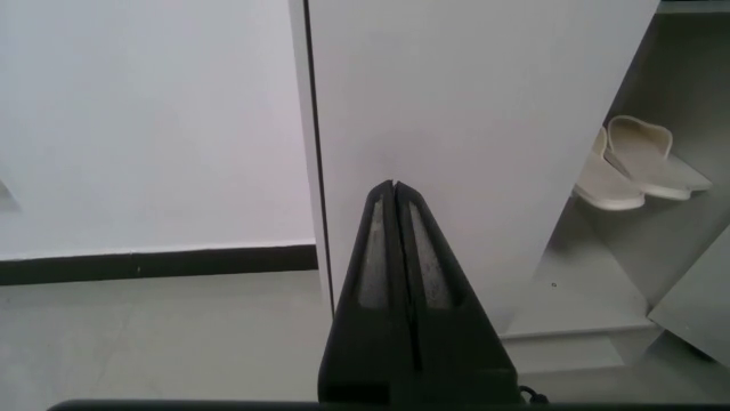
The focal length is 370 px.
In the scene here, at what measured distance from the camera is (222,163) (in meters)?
0.590

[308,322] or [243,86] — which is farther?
[308,322]

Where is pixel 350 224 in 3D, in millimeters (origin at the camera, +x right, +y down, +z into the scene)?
(-13, 13, 322)

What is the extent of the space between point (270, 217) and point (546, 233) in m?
0.462

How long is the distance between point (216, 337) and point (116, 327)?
18.4cm

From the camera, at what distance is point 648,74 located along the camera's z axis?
1.744ft

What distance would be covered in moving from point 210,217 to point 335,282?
1.259 ft

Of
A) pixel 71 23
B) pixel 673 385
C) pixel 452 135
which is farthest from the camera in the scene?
pixel 673 385

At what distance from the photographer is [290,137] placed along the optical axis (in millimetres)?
570

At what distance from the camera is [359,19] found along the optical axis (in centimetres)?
21.8

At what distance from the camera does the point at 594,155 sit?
455 mm

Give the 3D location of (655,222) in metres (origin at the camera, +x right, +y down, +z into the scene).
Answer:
(0.410, 0.019, 0.525)

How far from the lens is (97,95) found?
50.7cm

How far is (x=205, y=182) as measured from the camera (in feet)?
2.002

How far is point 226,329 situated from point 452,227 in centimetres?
49.1

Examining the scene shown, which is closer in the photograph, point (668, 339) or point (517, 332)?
point (517, 332)

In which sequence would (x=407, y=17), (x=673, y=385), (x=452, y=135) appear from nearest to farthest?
(x=407, y=17) < (x=452, y=135) < (x=673, y=385)

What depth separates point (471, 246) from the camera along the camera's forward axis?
365 millimetres

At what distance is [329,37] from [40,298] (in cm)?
80.8

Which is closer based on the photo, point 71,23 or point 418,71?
point 418,71

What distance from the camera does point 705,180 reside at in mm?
442

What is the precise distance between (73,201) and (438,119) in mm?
643

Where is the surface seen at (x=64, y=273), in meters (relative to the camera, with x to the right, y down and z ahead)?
(-0.574, 0.123, 0.705)
